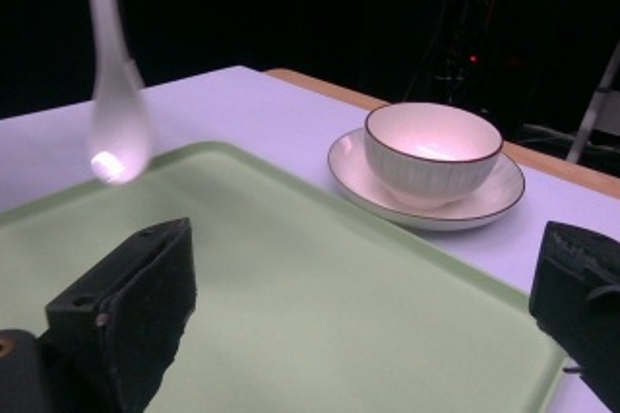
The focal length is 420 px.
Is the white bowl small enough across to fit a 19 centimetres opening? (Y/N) Y
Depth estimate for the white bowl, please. approx. 38.8 centimetres
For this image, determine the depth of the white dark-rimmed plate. approx. 35.8 centimetres
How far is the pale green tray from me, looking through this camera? approx. 25.3 centimetres
